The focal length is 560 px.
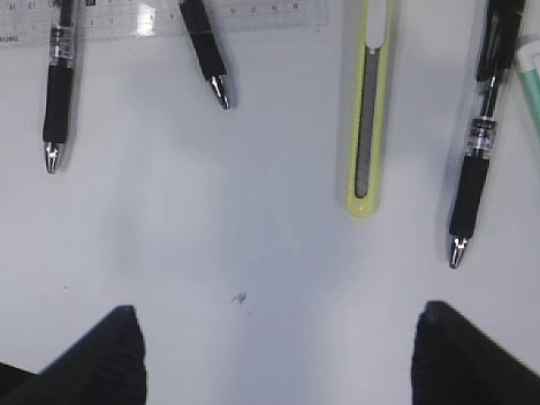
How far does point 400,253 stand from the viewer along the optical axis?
0.279m

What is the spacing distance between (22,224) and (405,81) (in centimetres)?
21.0

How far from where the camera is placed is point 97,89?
0.292 metres

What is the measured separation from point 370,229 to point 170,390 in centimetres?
13.4

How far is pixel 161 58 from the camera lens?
287 millimetres

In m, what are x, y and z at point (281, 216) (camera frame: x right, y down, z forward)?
(0.006, 0.007, 0.285)

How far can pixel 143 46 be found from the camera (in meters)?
0.288

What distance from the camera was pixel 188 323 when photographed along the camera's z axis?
0.294 meters

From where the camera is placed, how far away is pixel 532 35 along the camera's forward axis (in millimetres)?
266

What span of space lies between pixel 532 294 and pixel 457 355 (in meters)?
0.204

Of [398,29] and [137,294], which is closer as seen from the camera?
[398,29]

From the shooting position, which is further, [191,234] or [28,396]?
[191,234]

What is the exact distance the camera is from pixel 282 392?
0.291 meters

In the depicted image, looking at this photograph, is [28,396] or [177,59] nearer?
[28,396]

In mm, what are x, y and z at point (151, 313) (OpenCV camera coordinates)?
(-62, 58, 296)

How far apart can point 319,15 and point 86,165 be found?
0.141 meters

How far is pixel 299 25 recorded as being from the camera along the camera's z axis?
278mm
